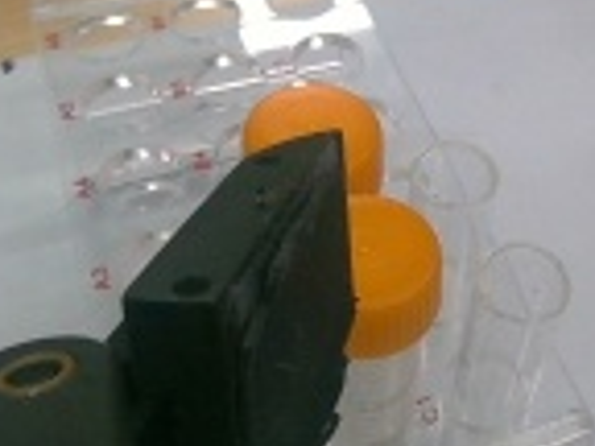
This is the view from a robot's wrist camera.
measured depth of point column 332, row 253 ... 9.4 cm
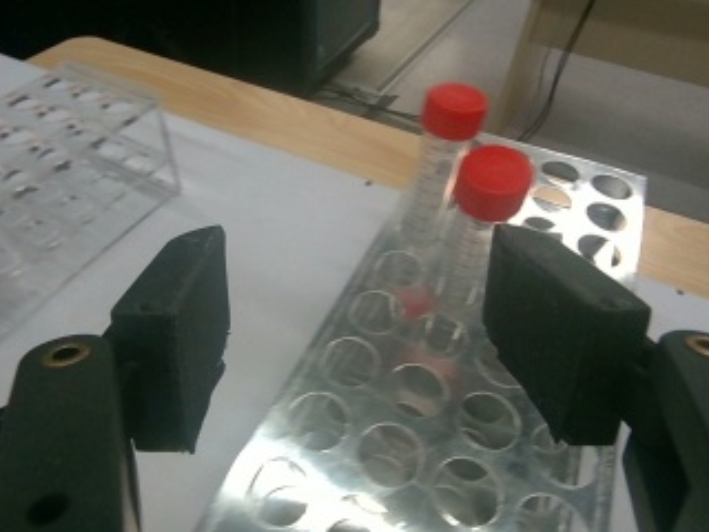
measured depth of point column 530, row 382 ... 9.3 cm
